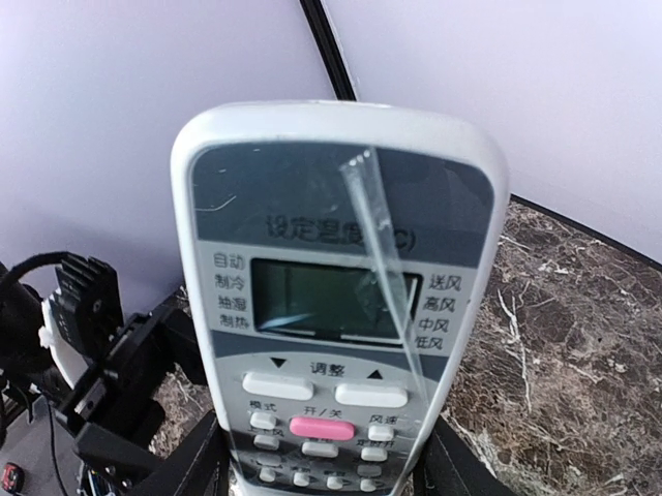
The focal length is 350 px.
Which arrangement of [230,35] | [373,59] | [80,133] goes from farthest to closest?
[373,59]
[230,35]
[80,133]

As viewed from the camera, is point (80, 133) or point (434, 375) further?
point (80, 133)

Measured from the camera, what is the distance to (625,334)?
1.024 feet

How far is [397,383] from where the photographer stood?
0.067 metres

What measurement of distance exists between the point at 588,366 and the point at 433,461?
1.214 feet

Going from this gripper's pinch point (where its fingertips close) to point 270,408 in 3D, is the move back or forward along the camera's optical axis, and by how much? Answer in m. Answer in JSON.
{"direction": "back", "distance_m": 0.020}

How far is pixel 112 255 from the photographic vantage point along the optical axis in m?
0.601

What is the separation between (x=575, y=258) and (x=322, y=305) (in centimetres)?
50.1

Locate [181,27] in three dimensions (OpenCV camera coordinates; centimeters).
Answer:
(-24.5, -38.8, 50.4)

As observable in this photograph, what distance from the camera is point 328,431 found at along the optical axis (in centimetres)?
7.4

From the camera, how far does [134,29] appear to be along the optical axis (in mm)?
459

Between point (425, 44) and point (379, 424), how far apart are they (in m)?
0.592

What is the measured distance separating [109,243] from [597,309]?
79.1 cm

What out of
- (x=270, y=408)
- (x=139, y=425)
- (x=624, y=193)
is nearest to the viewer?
(x=270, y=408)

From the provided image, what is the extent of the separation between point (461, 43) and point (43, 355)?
62.0cm

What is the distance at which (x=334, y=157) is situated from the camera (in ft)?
0.162

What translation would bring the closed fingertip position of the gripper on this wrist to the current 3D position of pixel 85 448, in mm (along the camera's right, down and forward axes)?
(-120, 50, 39)

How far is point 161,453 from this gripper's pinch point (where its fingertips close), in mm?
468

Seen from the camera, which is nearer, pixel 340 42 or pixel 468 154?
pixel 468 154

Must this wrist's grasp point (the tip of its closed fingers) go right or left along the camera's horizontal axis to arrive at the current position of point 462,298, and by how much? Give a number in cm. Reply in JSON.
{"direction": "right", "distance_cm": 2.4}

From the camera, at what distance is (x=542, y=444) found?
0.281 metres

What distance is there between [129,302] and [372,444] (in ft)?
2.336

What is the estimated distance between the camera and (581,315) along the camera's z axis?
355 mm

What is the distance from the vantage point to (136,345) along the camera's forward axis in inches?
7.61

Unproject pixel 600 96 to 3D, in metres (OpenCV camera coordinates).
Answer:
(0.350, -0.191, 0.320)

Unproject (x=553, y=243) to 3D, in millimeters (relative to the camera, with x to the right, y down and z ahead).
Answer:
(340, -8, 442)
